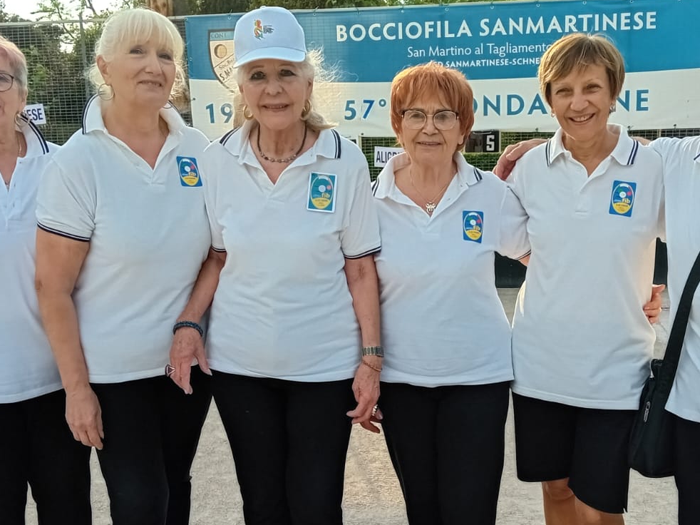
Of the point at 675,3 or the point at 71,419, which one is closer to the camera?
the point at 71,419

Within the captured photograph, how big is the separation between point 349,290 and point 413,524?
2.41 ft

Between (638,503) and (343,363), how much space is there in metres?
1.78

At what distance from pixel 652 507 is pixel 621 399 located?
1356 mm

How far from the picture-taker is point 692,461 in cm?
210

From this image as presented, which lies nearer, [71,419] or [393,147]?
[71,419]

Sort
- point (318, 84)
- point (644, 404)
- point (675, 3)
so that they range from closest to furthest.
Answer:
point (644, 404) → point (318, 84) → point (675, 3)

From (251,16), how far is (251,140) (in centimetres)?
33

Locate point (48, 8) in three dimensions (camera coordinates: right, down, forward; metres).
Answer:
(-7.72, -6.48, 21.17)

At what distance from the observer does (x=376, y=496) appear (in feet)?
11.6

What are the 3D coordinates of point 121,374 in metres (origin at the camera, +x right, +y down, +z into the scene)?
(-0.63, 0.31, 2.25)

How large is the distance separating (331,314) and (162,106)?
0.77m

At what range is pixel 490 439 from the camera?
225 cm

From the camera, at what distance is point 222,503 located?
3.51m

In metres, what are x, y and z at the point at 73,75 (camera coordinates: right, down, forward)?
(-2.83, -1.91, 8.44)

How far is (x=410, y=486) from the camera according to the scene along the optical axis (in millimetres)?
2338

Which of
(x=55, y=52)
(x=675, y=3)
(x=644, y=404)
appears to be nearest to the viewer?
(x=644, y=404)

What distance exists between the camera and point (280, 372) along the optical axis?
222 cm

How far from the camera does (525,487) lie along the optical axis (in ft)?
11.7

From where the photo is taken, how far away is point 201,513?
3419mm

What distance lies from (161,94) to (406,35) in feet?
17.6

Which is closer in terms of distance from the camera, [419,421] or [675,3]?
[419,421]

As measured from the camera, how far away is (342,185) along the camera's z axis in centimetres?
225
